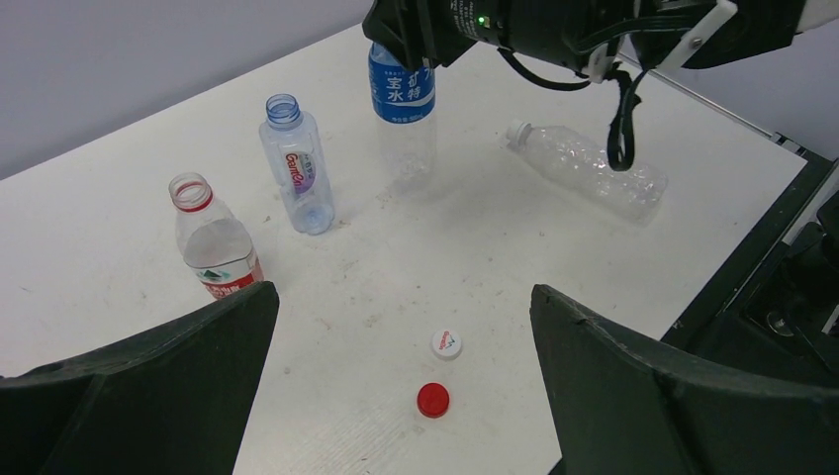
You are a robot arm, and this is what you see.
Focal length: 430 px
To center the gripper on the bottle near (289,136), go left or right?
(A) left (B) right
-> (A)
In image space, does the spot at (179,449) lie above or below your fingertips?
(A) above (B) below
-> (B)
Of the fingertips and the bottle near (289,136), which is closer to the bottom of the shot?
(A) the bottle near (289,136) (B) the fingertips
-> (B)
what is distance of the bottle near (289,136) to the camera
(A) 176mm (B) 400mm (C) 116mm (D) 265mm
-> (B)
